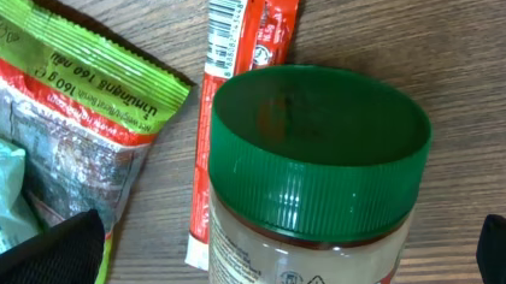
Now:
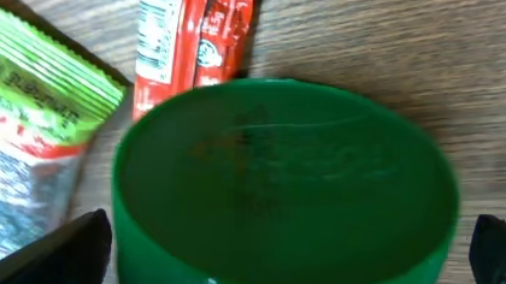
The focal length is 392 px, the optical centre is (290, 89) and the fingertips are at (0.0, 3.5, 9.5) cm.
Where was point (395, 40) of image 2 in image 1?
[398, 38]
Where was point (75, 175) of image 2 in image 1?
[141, 163]
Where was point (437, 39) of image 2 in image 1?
[426, 35]
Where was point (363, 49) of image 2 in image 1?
[375, 46]
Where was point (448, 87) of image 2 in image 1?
[436, 68]
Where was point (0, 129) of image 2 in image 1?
[94, 124]
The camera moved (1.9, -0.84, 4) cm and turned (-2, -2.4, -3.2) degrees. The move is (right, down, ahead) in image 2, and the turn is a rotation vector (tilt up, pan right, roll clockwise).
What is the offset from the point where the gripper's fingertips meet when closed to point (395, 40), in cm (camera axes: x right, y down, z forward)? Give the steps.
Same point in image 1: (398, 38)
Lens distortion: small
Without the rotation = (398, 38) rotated by (2, 2.4, 3.2) degrees = (420, 30)
Shift in x = 420 - 395 = 25 px
Pixels from centre = 420 - 290 = 130 px
Depth = (focal length · move right - pixels from centre · move ahead) / shift = (392 · 1.9 - 130 · 4) / 25 = (744.8 - 520) / 25 = 224.8 / 25 = 9.0 cm
Right of the camera = (x - centre x) · depth / focal length = (395 - 290) · 9.0 / 392 = 2.4 cm
Down from the camera = (y - centre y) · depth / focal length = (40 - 89) · 9.0 / 392 = -1.1 cm
From the fingertips = (right, down, depth) - fingertips = (2.4, -1.1, 9.0) - (0.0, 3.5, 9.5) = (2.4, -4.6, -0.5) cm
Would the fingertips close on that exact spot? no
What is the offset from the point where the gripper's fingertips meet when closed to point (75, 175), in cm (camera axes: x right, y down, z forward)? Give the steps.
Same point in image 1: (141, 163)
Lens distortion: small
Without the rotation = (141, 163) rotated by (2, 2.4, 3.2) degrees = (157, 140)
Shift in x = 157 - 75 = 82 px
Pixels from centre = 157 - 290 = -133 px
Depth = (focal length · move right - pixels from centre · move ahead) / shift = (392 · 1.9 - (-133) · 4) / 82 = (744.8 - (-532)) / 82 = 1276.8 / 82 = 15.6 cm
Right of the camera = (x - centre x) · depth / focal length = (75 - 290) · 15.6 / 392 = -8.6 cm
Down from the camera = (y - centre y) · depth / focal length = (175 - 89) · 15.6 / 392 = 3.4 cm
From the fingertips = (right, down, depth) - fingertips = (-8.6, 3.4, 15.6) - (0.0, 3.5, 9.5) = (-8.6, -0.1, 6.1) cm
Would the fingertips close on that exact spot? no
